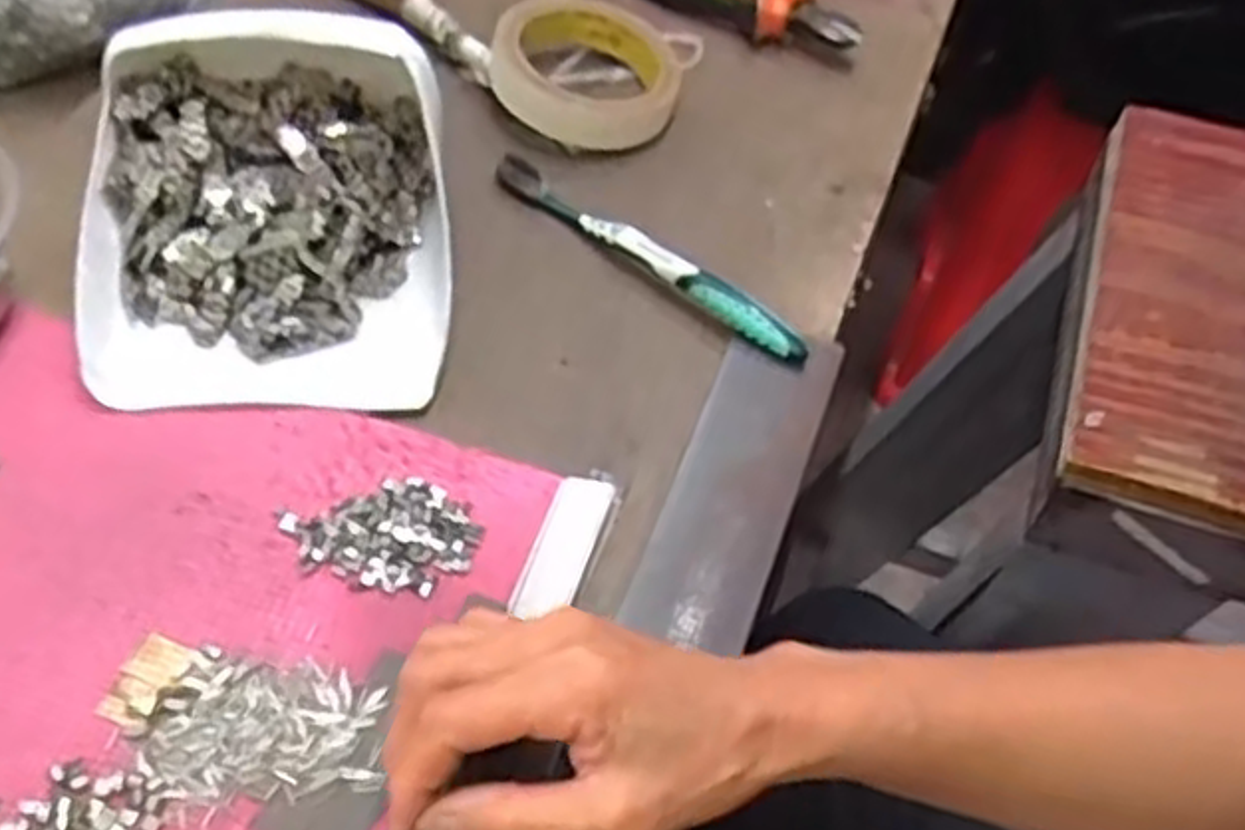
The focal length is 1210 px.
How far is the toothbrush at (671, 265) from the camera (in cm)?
56.4
